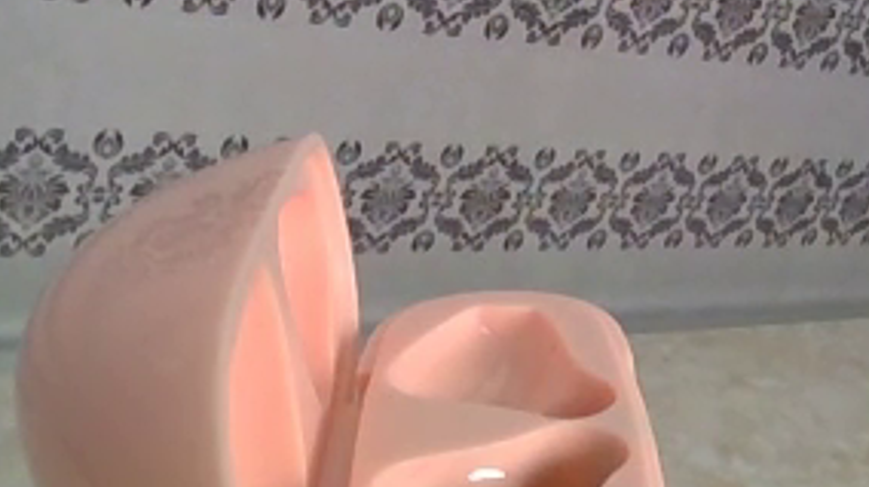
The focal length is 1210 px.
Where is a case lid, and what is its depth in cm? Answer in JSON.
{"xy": [188, 356], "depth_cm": 6.7}
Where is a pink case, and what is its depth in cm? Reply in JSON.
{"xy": [451, 482], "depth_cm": 7.6}
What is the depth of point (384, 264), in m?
0.66
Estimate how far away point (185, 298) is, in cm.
6.9
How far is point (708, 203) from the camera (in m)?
0.76
